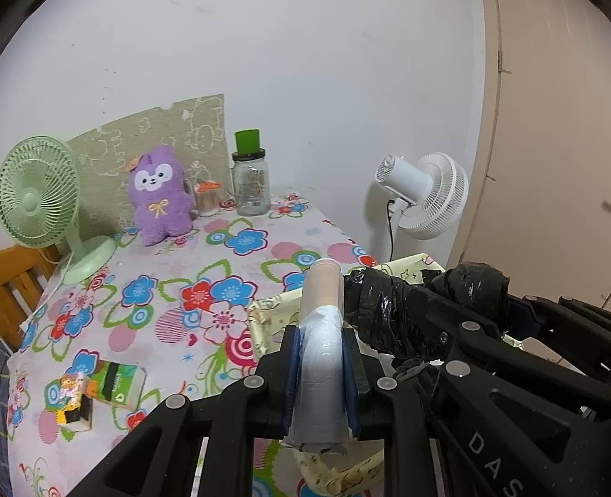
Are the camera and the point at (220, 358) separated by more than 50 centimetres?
no
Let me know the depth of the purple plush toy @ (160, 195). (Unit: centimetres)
It's about 47.3 centimetres away.
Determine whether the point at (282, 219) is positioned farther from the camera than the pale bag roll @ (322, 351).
yes
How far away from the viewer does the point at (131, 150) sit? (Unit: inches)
Its depth is about 19.2 inches.
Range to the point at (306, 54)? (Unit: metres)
0.541 metres.
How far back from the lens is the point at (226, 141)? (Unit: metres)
Estimated at 0.594 metres.
